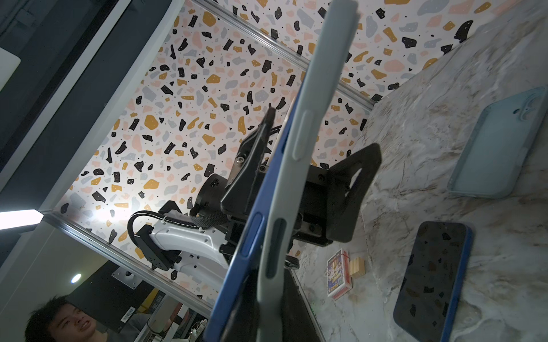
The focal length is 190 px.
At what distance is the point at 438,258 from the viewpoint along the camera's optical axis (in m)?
0.254

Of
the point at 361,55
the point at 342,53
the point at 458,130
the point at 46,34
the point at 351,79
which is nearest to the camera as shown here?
the point at 342,53

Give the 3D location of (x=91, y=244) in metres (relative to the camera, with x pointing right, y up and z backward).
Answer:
(-0.675, -0.264, -0.726)

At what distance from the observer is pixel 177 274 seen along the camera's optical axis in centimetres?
75.5

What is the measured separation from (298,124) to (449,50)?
0.723m

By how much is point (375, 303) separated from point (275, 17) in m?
0.869

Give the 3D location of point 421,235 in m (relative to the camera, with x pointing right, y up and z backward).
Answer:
(0.232, -0.094, -0.292)

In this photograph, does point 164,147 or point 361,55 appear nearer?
point 361,55

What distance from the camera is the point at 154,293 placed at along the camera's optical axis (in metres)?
0.837

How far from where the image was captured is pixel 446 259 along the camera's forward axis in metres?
0.245

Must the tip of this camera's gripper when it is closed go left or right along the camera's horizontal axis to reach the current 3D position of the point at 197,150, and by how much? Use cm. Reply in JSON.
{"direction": "left", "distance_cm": 31.1}

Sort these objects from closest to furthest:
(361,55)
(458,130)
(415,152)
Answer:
1. (458,130)
2. (415,152)
3. (361,55)

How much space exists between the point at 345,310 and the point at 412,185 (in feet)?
0.865

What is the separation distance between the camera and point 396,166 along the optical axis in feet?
1.492

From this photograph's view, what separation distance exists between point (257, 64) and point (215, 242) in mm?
772

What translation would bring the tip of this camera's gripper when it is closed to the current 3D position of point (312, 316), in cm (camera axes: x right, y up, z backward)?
(10.4, -28.2, -37.0)

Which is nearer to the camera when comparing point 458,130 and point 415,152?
point 458,130

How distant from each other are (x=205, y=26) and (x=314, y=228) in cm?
98.7

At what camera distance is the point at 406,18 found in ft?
1.679

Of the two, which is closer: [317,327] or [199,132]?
[317,327]

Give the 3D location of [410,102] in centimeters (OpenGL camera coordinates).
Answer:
(39.7, 17.8, -54.3)

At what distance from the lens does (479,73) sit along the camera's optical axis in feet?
1.176

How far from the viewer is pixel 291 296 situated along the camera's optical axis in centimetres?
7.2

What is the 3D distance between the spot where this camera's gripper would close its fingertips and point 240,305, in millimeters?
27

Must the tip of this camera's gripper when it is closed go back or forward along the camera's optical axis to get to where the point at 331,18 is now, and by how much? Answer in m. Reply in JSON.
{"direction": "back", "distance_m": 0.032}

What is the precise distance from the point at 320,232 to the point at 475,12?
0.621 metres

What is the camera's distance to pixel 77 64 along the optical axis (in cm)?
153.7
